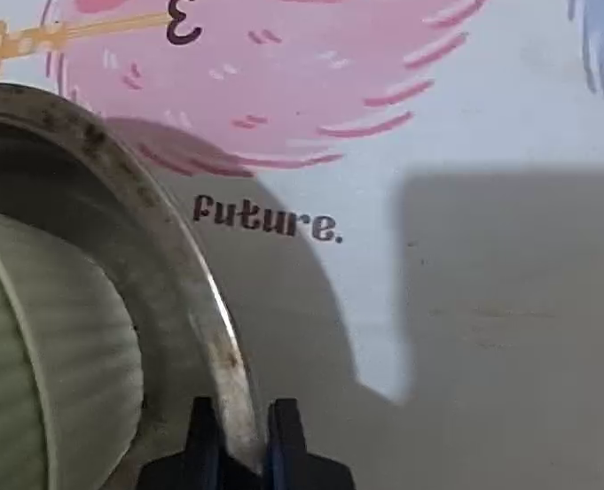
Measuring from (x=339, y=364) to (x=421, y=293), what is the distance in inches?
1.18

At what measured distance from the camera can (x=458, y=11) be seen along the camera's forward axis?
13.6 cm

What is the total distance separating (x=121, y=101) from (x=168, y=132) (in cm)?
2.3

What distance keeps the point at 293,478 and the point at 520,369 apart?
0.072 metres

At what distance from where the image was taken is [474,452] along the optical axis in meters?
0.135

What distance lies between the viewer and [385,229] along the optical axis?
144 millimetres

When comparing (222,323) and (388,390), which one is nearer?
(222,323)

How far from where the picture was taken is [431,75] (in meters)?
0.139

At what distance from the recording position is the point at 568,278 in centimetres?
12.8

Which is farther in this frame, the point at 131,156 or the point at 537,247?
the point at 537,247

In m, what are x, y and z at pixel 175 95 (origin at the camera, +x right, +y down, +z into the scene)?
(-0.039, -0.048, 0.165)

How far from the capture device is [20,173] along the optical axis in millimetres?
147

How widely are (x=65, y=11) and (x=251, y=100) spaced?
0.300 ft

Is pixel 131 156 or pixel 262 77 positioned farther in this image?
pixel 262 77

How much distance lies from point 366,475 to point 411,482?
0.52 inches

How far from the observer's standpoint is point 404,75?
0.141 meters

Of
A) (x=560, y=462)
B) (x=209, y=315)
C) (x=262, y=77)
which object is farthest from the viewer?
(x=262, y=77)

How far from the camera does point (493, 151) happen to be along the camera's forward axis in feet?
0.440

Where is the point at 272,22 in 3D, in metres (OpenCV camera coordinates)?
(-0.008, -0.067, 0.154)

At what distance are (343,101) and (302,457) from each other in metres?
0.094

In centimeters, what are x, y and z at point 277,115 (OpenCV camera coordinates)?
(-0.7, -3.7, 15.3)

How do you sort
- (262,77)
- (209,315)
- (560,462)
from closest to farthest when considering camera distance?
(209,315) → (560,462) → (262,77)

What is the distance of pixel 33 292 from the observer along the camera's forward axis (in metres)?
0.115
